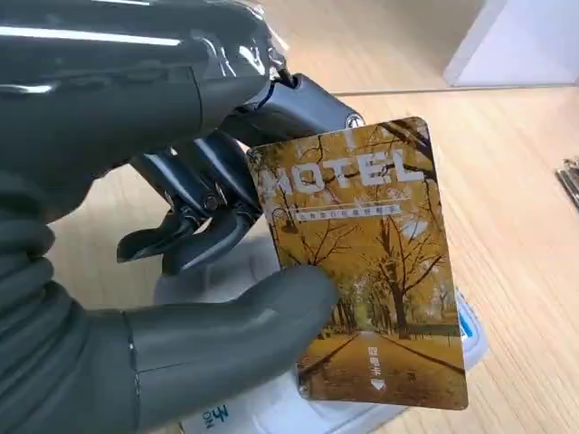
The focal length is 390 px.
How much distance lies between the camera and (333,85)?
0.854 ft

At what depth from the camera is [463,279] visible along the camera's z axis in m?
0.178

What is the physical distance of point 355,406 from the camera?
11.6cm

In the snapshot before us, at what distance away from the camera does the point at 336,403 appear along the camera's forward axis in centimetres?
11.5

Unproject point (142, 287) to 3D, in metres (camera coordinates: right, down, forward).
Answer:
(-0.052, 0.025, 0.145)

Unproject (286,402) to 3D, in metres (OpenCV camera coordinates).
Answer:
(-0.001, 0.054, 0.114)

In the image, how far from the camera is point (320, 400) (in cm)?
11.3

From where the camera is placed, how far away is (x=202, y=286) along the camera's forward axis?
133 mm

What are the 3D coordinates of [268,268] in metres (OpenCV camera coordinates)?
(-0.007, 0.018, 0.137)

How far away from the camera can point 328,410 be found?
0.374ft

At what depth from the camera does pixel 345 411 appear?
11.5cm

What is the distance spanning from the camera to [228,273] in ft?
0.444
